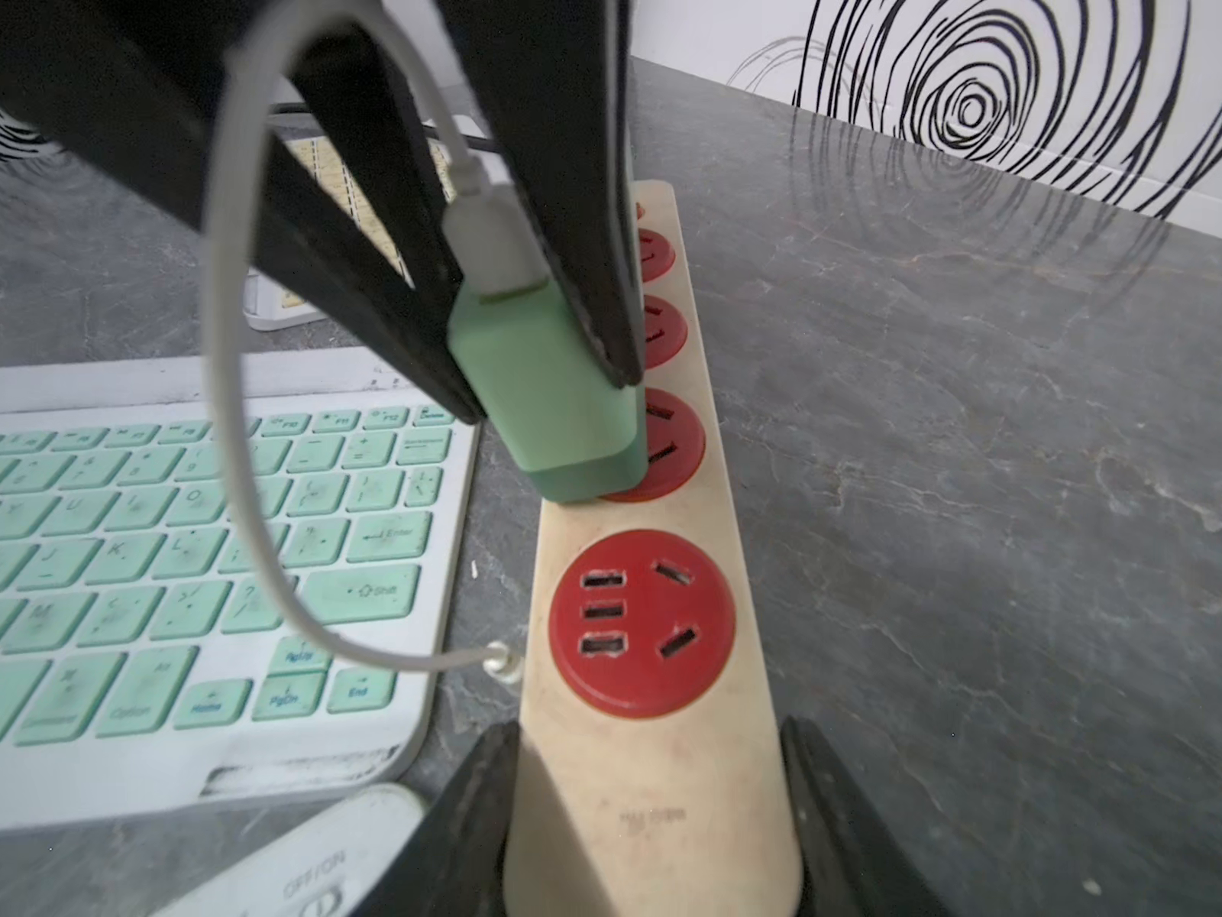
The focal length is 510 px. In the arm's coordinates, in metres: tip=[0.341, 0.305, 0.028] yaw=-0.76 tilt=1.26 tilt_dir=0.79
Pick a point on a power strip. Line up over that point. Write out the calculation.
Power strip: pixel (651, 810)
Spot straight below the gripper: (652, 749)
Gap right in the picture ≈ 0.000 m
Gap up in the picture ≈ -0.011 m
Picture right, in the arm's axes = (cos(yaw), sin(yaw)) = (cos(-0.76), sin(-0.76)) = (0.725, -0.689)
Picture up, in the arm's axes = (-sin(yaw), cos(yaw)) = (0.689, 0.725)
Move = gap right × picture right + gap up × picture up = 0.000 × (0.725, -0.689) + (-0.011) × (0.689, 0.725) = (-0.008, -0.008) m
Goal = tip + move = (0.341, 0.305) + (-0.008, -0.008) = (0.333, 0.297) m
Length of the move = √((-0.008)² + (-0.008)²) = 0.011 m
Lined up before the move (within 0.02 m)? 0.011 < 0.02, so yes
